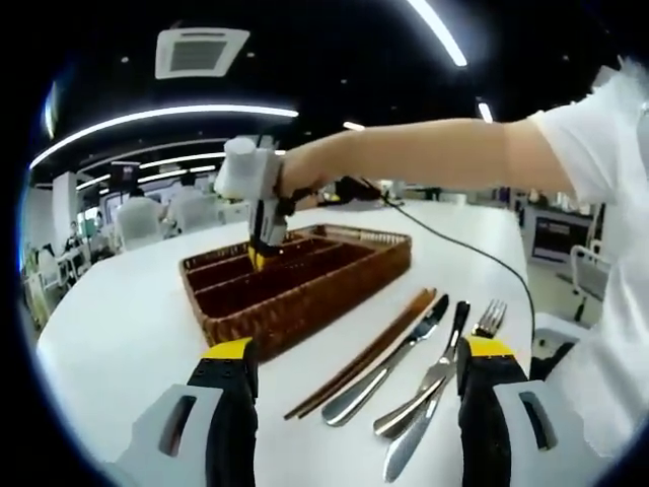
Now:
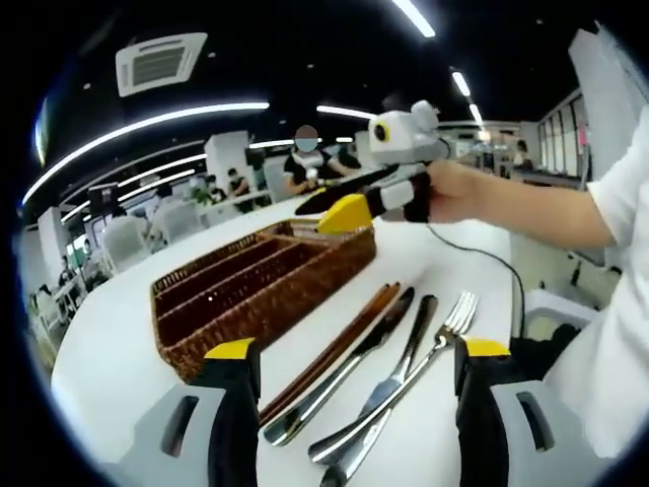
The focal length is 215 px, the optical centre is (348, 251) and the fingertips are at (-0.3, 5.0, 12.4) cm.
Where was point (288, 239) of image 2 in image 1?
[330, 240]
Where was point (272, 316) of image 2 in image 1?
[322, 303]
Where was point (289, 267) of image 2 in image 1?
[336, 263]
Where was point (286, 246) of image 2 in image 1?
[329, 245]
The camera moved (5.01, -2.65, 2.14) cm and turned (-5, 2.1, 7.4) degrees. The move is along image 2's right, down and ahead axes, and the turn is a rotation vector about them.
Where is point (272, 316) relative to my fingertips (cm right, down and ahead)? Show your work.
In image 1: (322, 303)
Lens distortion: too large to triangulate
Depth ≈ 20.1 cm
Right of the camera ≈ -7.7 cm
Down from the camera ≈ 6.6 cm
Offset = (right, down, depth) - fingertips = (-7.7, 6.6, 20.1) - (-0.3, 5.0, 12.4) = (-7.4, 1.6, 7.7) cm
Would closing now pinch that exact spot? no
